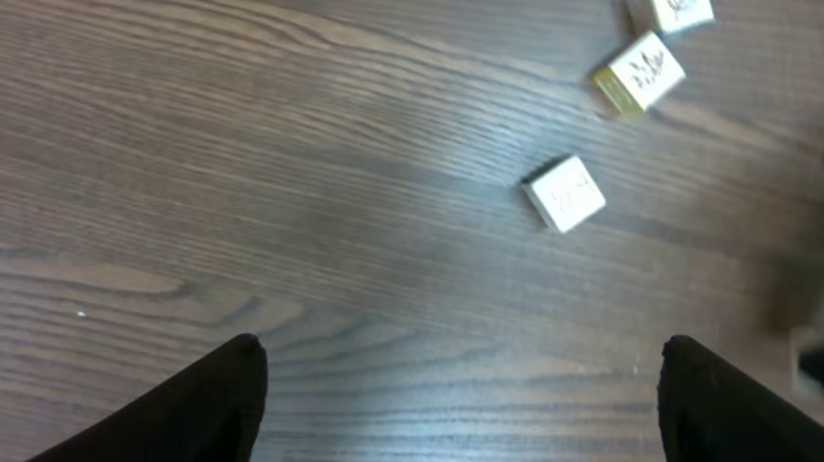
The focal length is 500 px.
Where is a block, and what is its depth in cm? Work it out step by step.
Position in the image: (564, 193)
Opposite edges: (539, 211), (591, 179)
Size in pixels = √((591 − 539)² + (211 − 179)²) = 61 px
Physical size ≈ 3.2 cm
Distance = focal length × physical size / size in pixels = 500 × 3.2 / 61 = 26.2 cm
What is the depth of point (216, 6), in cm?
27.6
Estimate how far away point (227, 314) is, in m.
0.280
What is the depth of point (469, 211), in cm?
28.7
